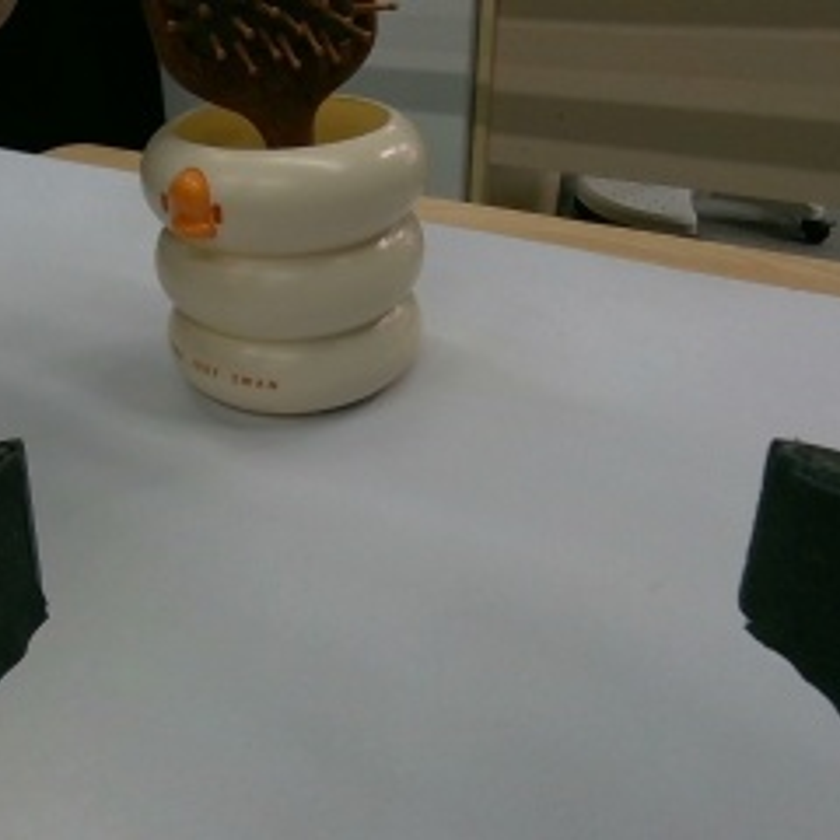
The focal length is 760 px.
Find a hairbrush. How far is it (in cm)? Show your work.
Pixel: (260, 57)
Endpoints: (169, 73), (355, 73)
Apparent size = 355 − 169 = 186 px
True size ≈ 6.3 cm
Distance = focal length × true size ÷ apparent size = 760 × 6.3 ÷ 186 = 25.7 cm
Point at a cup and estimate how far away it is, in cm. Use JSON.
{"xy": [292, 264], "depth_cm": 25.7}
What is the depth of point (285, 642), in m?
0.207
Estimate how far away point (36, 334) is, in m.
0.359
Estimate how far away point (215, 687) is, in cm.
19.6
